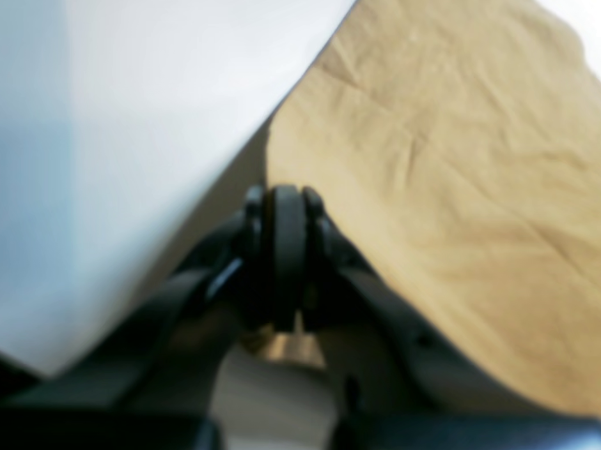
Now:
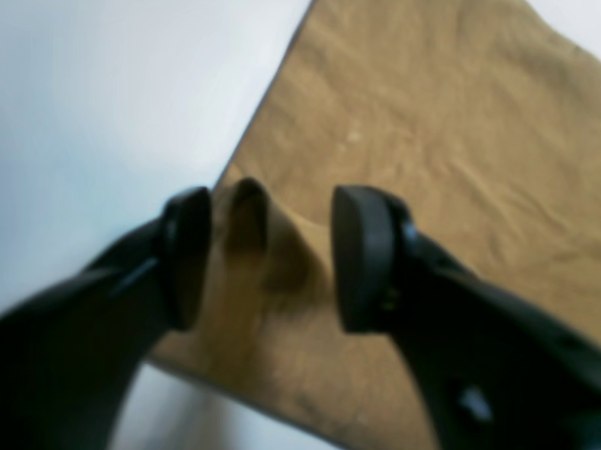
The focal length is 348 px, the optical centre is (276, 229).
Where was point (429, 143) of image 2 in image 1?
[461, 56]
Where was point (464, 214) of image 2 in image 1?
[483, 109]
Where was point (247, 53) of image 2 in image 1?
out of view
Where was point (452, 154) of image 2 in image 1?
[476, 67]
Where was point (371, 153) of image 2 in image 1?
[423, 52]
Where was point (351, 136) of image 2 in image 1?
[411, 38]
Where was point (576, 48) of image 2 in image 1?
[559, 21]
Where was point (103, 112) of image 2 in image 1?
out of view
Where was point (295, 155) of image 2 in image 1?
[374, 40]
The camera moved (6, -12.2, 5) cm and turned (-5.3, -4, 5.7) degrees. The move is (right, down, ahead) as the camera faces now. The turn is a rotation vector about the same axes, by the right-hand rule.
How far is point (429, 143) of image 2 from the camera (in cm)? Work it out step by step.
In image 1: (461, 56)
Lens distortion: small
Without the rotation = (461, 56) rotated by (5.3, 4, -5.7) degrees = (483, -15)
Shift in y = -15 - 143 = -158 px
Pixels from centre = -15 - 229 = -244 px
Depth = (focal length * move down - pixels from centre * move ahead) / shift = (348 * (-12.2) - (-244) * 5) / (-158) = (-4245.6 - (-1220)) / (-158) = -3025.6 / (-158) = 19.1 cm
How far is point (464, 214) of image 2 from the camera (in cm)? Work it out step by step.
In image 1: (483, 109)
Lens distortion: small
Without the rotation = (483, 109) rotated by (5.3, 4, -5.7) degrees = (511, 42)
Shift in y = 42 - 214 = -172 px
Pixels from centre = 42 - 229 = -187 px
Depth = (focal length * move down - pixels from centre * move ahead) / shift = (348 * (-12.2) - (-187) * 5) / (-172) = (-4245.6 - (-935)) / (-172) = -3310.6 / (-172) = 19.2 cm
